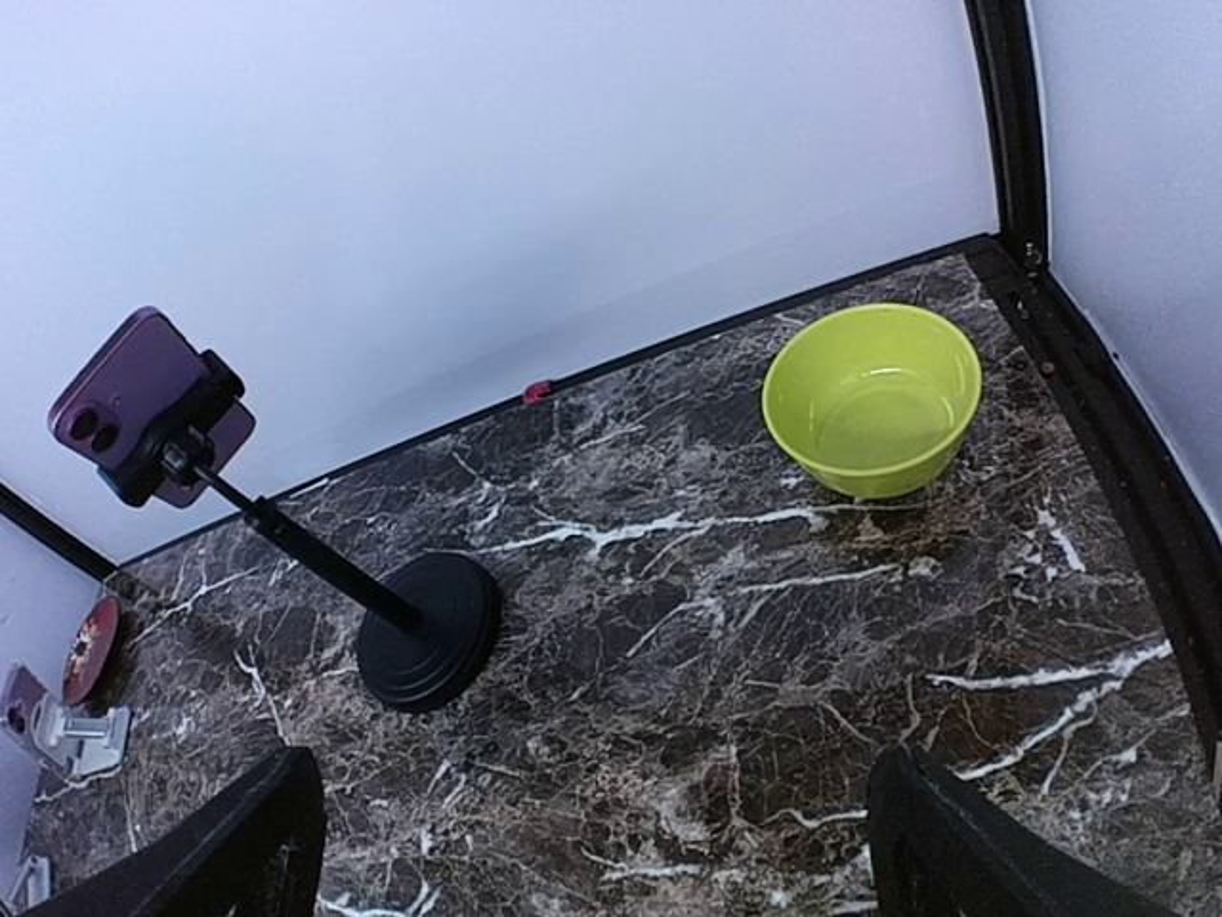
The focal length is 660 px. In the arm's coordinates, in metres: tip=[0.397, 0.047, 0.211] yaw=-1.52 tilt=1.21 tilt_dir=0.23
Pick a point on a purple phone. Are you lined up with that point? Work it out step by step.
Purple phone: pixel (146, 367)
Where the gripper would land if lowered vertically: (808, 869)
Error right in the image: about -0.193 m
Error up in the image: about 0.164 m
Image right, in the arm's axes = (cos(yaw), sin(yaw)) = (cos(-1.52), sin(-1.52)) = (0.051, -0.999)
Image up, in the arm's axes = (-sin(yaw), cos(yaw)) = (0.999, 0.051)
Move = error right * image right + error up * image up = -0.193 * (0.051, -0.999) + 0.164 * (0.999, 0.051) = (0.154, 0.201) m
New position = tip + move = (0.397, 0.047) + (0.154, 0.201) = (0.551, 0.248) m
Length of the move = sqrt(0.154^2 + 0.201^2) = 0.253 m
Lined up (within 0.02 m)? 0.253 >= 0.02, so no
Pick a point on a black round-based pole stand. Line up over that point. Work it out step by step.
Black round-based pole stand: pixel (417, 669)
Where the gripper would land if lowered vertically: (808, 869)
Error right in the image: about -0.215 m
Error up in the image: about 0.134 m
Image right, in the arm's axes = (cos(yaw), sin(yaw)) = (cos(-1.52), sin(-1.52)) = (0.051, -0.999)
Image up, in the arm's axes = (-sin(yaw), cos(yaw)) = (0.999, 0.051)
Move = error right * image right + error up * image up = -0.215 * (0.051, -0.999) + 0.134 * (0.999, 0.051) = (0.123, 0.222) m
New position = tip + move = (0.397, 0.047) + (0.123, 0.222) = (0.520, 0.269) m
Length of the move = sqrt(0.123^2 + 0.222^2) = 0.254 m
Lined up to begin with (within 0.02 m)? 0.254 >= 0.02, so no
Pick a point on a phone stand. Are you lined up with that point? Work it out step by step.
Phone stand: pixel (430, 625)
Where the gripper would land if lowered vertically: (808, 869)
Error right in the image: about -0.208 m
Error up in the image: about 0.163 m
Image right, in the arm's axes = (cos(yaw), sin(yaw)) = (cos(-1.52), sin(-1.52)) = (0.051, -0.999)
Image up, in the arm's axes = (-sin(yaw), cos(yaw)) = (0.999, 0.051)
Move = error right * image right + error up * image up = -0.208 * (0.051, -0.999) + 0.163 * (0.999, 0.051) = (0.152, 0.216) m
New position = tip + move = (0.397, 0.047) + (0.152, 0.216) = (0.549, 0.263) m
Length of the move = sqrt(0.152^2 + 0.216^2) = 0.264 m
Lined up (within 0.02 m)? 0.264 >= 0.02, so no
